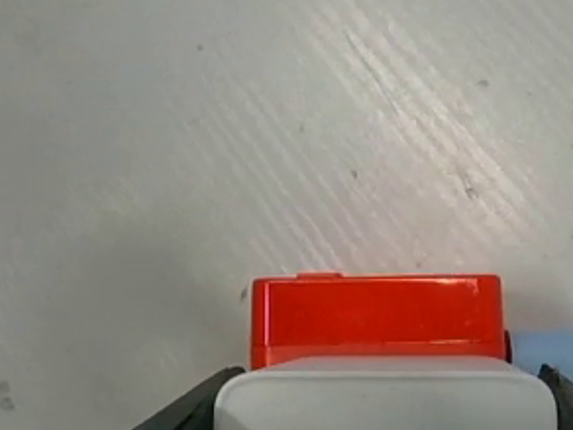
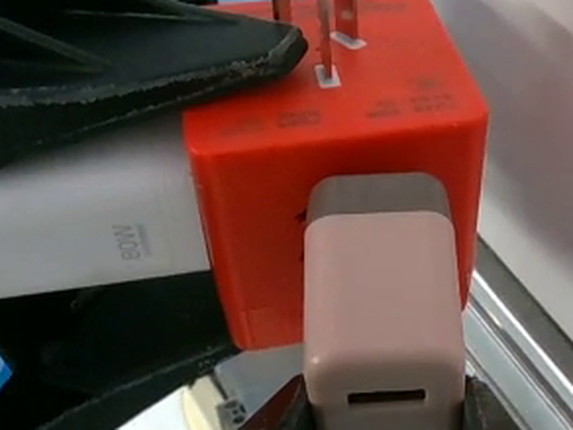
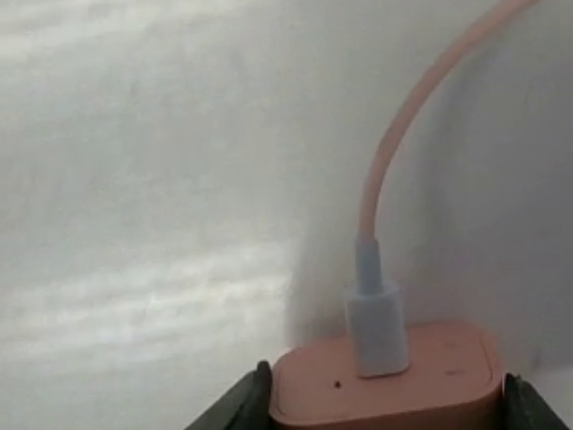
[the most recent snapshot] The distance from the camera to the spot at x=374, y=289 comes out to 5.3 inches.
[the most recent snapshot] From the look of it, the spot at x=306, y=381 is 5.4 inches from the camera.
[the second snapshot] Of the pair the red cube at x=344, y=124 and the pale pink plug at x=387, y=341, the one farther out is the red cube.
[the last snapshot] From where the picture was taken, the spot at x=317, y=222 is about 5.7 inches away.
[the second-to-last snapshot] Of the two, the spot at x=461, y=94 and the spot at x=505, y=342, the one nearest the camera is the spot at x=461, y=94.
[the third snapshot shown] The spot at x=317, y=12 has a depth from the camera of 5.2 inches.
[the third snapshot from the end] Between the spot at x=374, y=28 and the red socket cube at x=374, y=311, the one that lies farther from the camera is the spot at x=374, y=28.
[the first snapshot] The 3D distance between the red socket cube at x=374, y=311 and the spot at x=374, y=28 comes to 4.0 inches.
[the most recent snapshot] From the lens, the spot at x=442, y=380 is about 5.1 inches away.
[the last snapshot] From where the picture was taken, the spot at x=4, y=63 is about 5.7 inches away.
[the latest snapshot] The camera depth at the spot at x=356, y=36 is 5.2 inches.
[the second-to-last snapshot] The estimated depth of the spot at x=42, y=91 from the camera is 6.1 inches.
